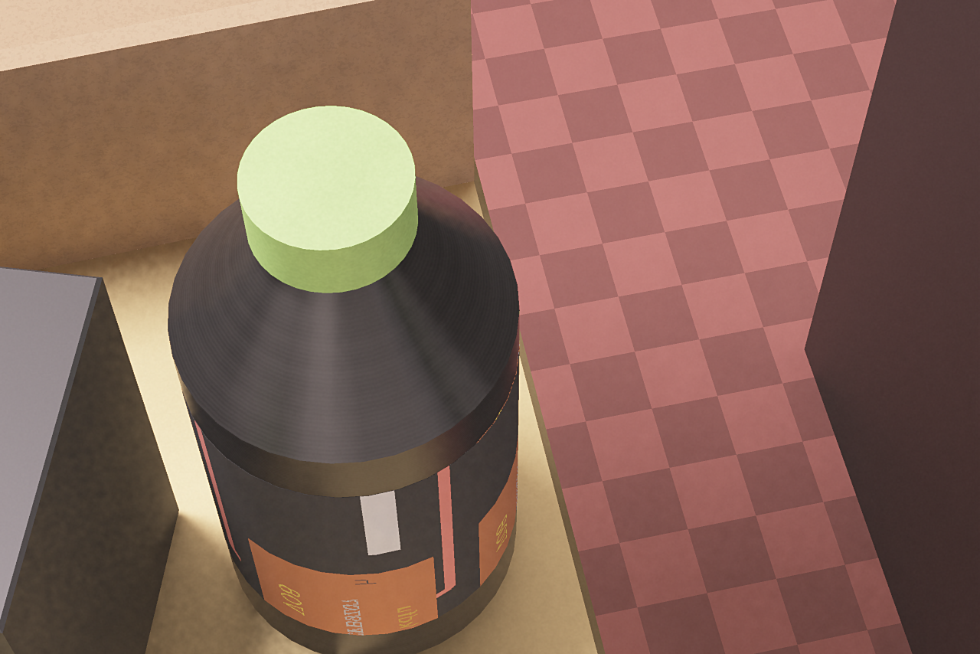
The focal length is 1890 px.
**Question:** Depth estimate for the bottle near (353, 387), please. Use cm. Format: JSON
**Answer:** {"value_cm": 33.0}

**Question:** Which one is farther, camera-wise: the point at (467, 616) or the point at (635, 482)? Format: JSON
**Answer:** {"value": "point at (635, 482)"}

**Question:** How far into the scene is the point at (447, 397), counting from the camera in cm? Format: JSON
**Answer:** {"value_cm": 33.7}

